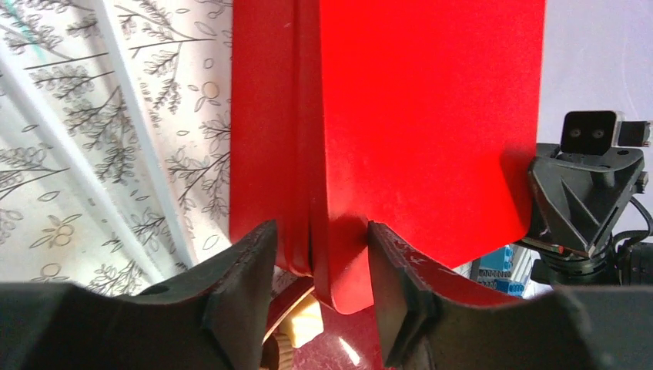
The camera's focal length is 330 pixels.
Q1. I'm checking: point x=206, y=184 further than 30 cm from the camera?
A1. no

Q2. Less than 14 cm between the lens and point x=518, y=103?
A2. no

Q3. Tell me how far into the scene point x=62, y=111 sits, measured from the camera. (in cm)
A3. around 13.4 cm

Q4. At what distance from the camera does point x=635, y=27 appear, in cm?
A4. around 35.9 cm

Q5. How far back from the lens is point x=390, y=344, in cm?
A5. around 9.9 cm

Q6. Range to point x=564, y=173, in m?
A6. around 0.230 m

